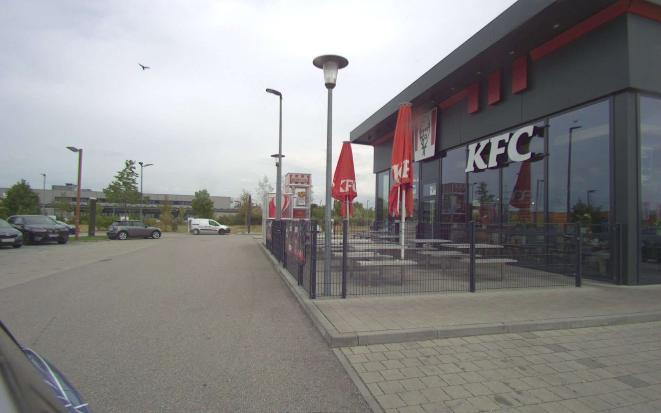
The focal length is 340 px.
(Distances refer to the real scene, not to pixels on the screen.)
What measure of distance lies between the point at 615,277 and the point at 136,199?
103 ft

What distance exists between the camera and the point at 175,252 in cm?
1593

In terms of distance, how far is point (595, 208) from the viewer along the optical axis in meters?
39.5

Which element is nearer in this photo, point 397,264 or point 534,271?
point 534,271

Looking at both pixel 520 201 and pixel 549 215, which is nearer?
pixel 549 215

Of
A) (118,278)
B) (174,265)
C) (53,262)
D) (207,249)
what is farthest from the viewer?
(207,249)

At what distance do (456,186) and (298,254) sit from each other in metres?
16.6

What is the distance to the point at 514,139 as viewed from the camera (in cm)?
1006

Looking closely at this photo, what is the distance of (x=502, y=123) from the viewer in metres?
10.7

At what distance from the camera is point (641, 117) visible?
23.7 ft

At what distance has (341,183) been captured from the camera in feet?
42.1

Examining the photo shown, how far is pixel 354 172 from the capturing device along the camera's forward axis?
13.2 metres

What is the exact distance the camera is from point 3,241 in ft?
54.3

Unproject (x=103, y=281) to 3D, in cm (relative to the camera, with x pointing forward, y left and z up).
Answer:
(826, 534, -178)

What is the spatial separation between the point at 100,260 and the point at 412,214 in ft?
39.3

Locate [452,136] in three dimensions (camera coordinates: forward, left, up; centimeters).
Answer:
(1310, -483, 256)

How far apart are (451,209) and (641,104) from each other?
44.4 ft

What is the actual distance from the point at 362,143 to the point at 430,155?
7.60 metres

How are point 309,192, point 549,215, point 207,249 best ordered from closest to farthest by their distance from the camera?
1. point 549,215
2. point 207,249
3. point 309,192

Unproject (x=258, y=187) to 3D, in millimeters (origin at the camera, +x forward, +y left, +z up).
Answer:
(61697, 11964, 3172)

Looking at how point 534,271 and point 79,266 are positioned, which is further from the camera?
point 79,266

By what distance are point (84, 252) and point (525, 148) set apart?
18.8 m

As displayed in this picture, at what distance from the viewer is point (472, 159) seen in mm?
11870
